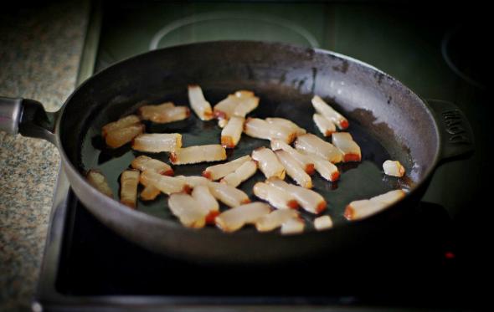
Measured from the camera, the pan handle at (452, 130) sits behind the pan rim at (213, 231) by 9.8 centimetres.
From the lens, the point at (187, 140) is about 73.6 centimetres away.
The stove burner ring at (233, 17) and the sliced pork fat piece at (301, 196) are 33.7 centimetres apart.
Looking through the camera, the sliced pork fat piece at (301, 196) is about 65.9 centimetres away.
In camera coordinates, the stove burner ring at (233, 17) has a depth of 93.8 centimetres.
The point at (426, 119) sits 69.6 centimetres from the camera.
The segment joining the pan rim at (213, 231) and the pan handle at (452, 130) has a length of 21.5 centimetres.
